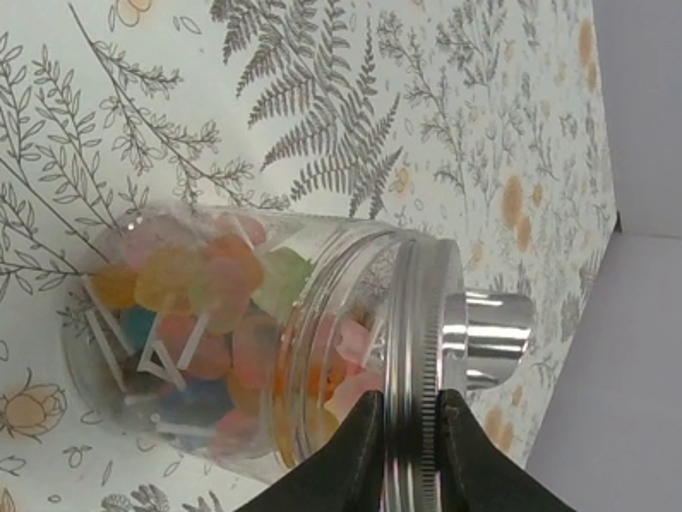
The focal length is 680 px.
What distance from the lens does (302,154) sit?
301 millimetres

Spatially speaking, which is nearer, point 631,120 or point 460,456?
point 460,456

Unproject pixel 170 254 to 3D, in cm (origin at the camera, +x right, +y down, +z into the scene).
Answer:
(-5.2, 0.0, 21.6)

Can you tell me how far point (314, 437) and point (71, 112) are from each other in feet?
0.40

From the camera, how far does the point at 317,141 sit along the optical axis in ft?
1.01

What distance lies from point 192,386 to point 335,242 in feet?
0.20

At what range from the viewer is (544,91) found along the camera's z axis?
0.53 meters

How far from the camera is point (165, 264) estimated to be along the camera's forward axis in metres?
0.21

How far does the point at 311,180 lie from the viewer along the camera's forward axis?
307 millimetres

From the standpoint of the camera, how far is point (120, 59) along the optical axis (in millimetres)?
225

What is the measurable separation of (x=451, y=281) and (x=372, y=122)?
198mm

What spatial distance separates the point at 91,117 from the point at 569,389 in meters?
0.59

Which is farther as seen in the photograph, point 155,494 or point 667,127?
point 667,127

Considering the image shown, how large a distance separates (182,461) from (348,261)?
12.5 cm

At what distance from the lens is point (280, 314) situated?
0.19 metres

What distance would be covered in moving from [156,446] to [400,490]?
144mm

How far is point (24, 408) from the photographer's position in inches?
8.21

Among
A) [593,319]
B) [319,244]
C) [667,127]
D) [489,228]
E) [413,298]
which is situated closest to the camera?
[413,298]

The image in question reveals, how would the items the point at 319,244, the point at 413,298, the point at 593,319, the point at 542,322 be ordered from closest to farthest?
the point at 413,298 → the point at 319,244 → the point at 542,322 → the point at 593,319

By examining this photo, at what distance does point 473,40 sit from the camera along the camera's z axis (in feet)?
1.38

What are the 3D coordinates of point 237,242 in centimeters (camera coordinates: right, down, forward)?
(-3.1, -0.4, 21.2)

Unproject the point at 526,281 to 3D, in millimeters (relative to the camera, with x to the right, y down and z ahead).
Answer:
(156, 21, 552)

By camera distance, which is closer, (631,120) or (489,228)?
(489,228)
